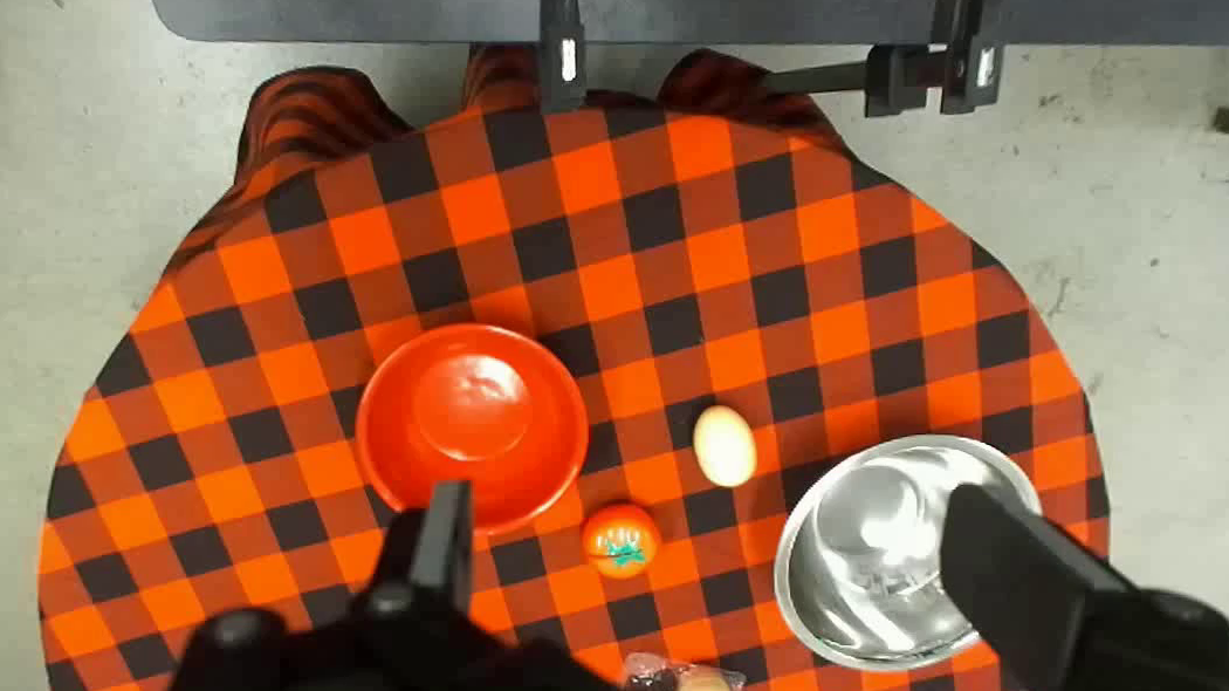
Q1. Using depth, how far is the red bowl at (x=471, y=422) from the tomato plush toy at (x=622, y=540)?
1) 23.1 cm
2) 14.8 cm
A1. 2

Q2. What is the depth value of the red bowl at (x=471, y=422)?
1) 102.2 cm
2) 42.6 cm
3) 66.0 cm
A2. 3

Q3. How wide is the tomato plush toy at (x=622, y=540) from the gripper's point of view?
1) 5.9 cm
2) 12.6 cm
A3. 1

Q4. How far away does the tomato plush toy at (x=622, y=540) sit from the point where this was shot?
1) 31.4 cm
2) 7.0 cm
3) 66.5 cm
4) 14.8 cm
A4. 3

